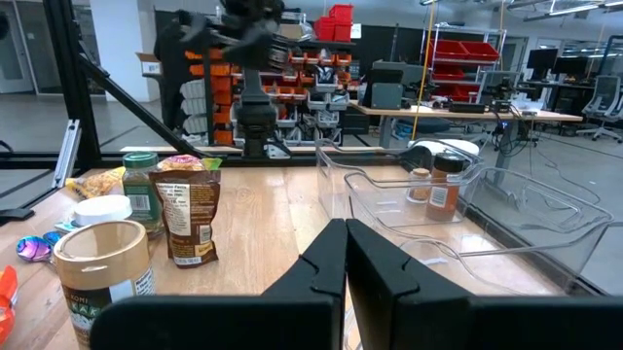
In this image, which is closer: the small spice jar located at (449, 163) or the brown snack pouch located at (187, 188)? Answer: The brown snack pouch.
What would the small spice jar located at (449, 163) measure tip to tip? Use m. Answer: 0.109 metres.
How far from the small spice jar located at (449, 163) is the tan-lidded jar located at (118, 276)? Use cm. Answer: 45.2 centimetres.
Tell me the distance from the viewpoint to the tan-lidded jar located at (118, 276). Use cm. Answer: 22.1 centimetres.
